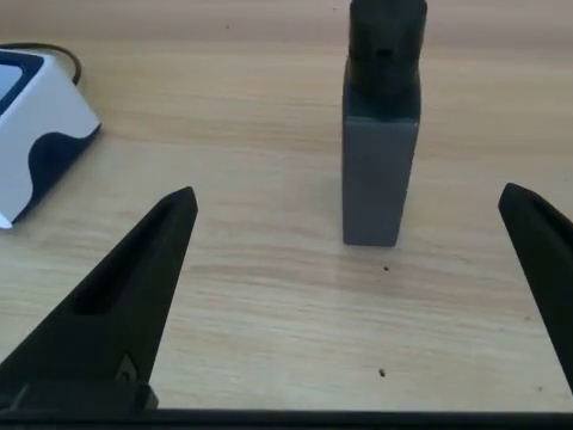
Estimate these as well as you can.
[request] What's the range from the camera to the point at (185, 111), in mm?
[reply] 338 mm
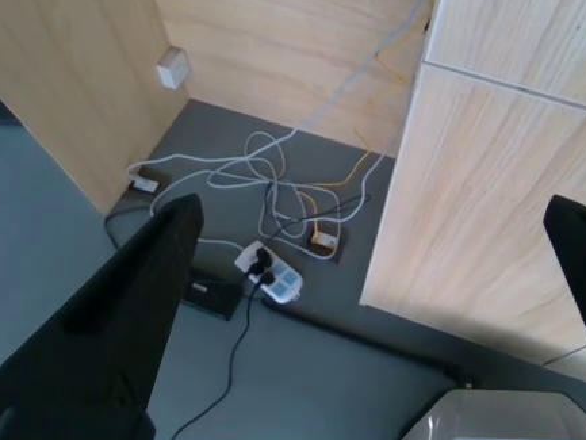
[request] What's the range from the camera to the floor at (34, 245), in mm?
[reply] 1135 mm
